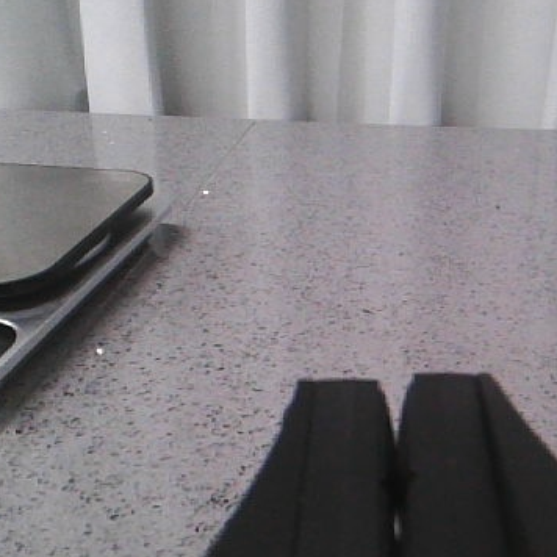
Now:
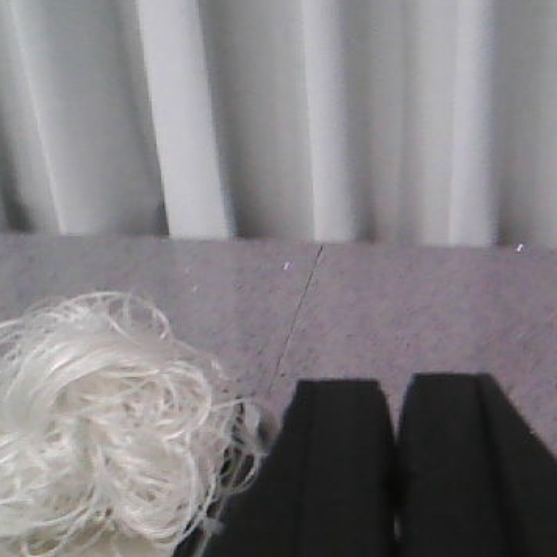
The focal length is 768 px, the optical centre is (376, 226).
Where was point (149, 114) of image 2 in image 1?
out of view
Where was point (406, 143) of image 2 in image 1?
[346, 17]
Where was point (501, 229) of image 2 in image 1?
[443, 110]
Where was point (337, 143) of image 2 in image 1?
[273, 10]
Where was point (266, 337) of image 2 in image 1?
[188, 175]
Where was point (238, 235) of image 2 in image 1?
[165, 118]
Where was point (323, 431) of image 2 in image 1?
on the gripper
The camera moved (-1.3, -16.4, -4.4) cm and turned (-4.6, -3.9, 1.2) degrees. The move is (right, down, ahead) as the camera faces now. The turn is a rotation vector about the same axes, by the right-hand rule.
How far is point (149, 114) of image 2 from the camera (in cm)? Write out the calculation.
In image 1: out of view, so can't triangulate
Depth by eye ≈ 74.8 cm
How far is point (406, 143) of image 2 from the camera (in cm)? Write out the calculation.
In image 1: (346, 17)
Lens distortion: small
Without the rotation = (346, 17) rotated by (4.6, 3.9, -1.2) degrees = (393, -51)
Shift in y = -51 − 143 = -194 px
Pixels from centre = -51 − 226 = -277 px
Depth = (focal length × move down − pixels from centre × move ahead) ÷ shift = (768 × (-16.4) − (-277) × (-4.4)) ÷ (-194) = (-12595.2 − 1218.8) ÷ (-194) = -13814 ÷ (-194) = 71.2 cm
